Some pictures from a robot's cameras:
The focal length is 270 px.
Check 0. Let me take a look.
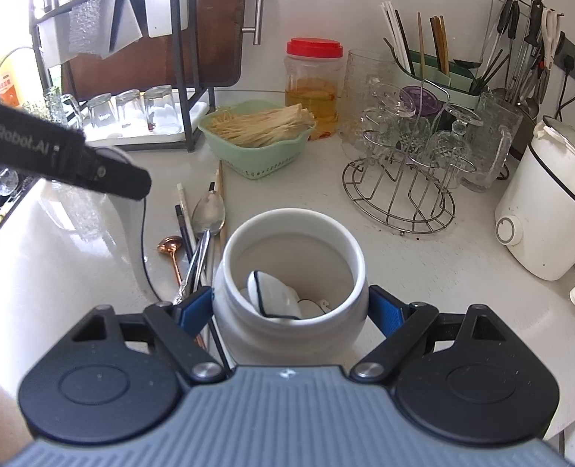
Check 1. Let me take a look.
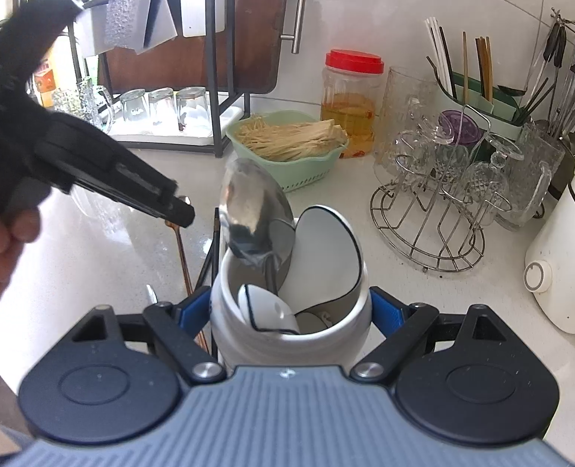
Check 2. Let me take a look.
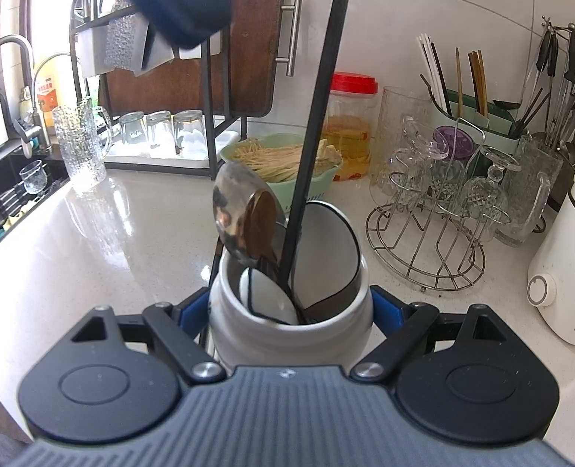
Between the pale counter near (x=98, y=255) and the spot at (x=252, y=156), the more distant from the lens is the spot at (x=252, y=156).
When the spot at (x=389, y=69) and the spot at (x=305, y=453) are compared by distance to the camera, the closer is the spot at (x=305, y=453).
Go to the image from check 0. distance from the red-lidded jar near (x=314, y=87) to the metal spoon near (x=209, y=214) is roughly 27.3 centimeters
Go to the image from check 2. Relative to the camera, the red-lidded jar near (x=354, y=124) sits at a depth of 39.2 centimeters.
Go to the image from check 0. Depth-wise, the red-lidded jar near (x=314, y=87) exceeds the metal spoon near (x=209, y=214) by 11.2 centimeters.
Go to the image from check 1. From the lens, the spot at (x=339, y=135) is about 31.5 centimeters away.
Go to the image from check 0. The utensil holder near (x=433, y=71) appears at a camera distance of 36.7 centimeters.
